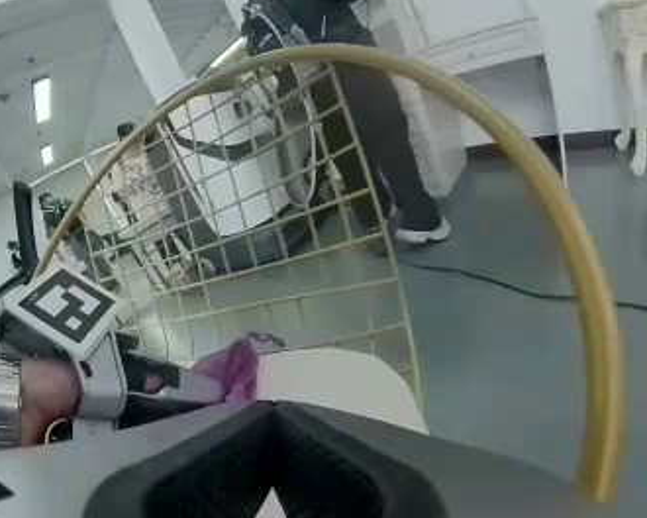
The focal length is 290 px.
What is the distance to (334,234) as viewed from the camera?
1.745 meters

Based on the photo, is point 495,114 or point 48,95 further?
point 48,95

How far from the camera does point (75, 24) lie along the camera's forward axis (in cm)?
190.6

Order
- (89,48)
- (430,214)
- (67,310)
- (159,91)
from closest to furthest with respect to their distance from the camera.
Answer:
(67,310) < (430,214) < (159,91) < (89,48)

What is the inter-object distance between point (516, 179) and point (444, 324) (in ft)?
3.639

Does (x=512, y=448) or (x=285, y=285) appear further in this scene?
(x=285, y=285)

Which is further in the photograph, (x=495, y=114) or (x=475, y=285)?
(x=475, y=285)

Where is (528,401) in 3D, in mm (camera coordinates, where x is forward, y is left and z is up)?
(576, -464, -311)

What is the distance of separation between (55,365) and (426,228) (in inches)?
51.98

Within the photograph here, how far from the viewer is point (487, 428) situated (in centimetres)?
56.7

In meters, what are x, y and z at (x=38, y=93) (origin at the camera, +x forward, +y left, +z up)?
(2.084, 3.061, 1.870)

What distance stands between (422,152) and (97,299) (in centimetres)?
164.5

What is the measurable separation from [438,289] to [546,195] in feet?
3.205

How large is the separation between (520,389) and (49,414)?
0.815 metres

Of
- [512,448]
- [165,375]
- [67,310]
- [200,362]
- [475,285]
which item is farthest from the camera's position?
[475,285]

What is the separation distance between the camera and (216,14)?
3385 millimetres

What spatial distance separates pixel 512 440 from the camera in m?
0.521

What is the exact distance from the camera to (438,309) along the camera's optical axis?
0.947 metres

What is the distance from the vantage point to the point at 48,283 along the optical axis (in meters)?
0.159

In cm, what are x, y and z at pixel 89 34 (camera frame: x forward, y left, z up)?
(219.7, 253.2, 258.1)

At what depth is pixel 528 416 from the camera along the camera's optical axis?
547 mm

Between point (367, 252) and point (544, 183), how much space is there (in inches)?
52.30

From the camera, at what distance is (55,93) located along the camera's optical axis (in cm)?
273.1
